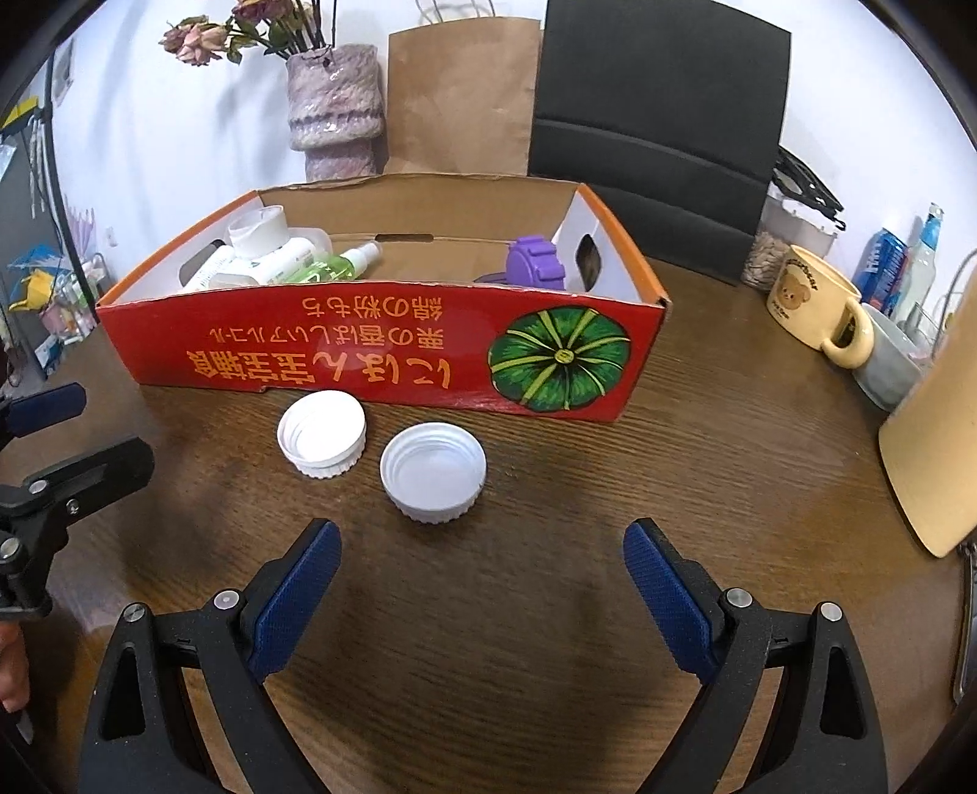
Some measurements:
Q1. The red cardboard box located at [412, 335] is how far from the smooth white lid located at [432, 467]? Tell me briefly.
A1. Looks like 5.3 cm.

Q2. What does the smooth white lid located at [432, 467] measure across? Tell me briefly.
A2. Close to 4.0 cm.

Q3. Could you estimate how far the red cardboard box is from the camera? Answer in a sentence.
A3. Its depth is about 14.6 cm.

